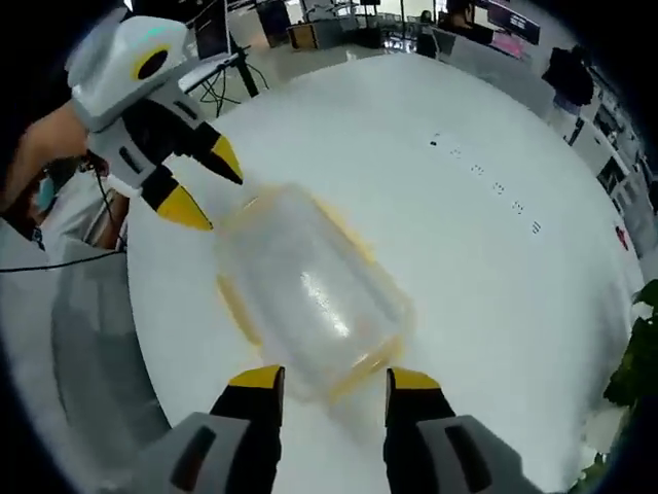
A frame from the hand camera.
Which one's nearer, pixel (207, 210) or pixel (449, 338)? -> pixel (449, 338)
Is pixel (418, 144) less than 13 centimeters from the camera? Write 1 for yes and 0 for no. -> 0
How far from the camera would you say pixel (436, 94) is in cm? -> 35.0
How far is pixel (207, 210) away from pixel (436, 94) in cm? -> 55.0
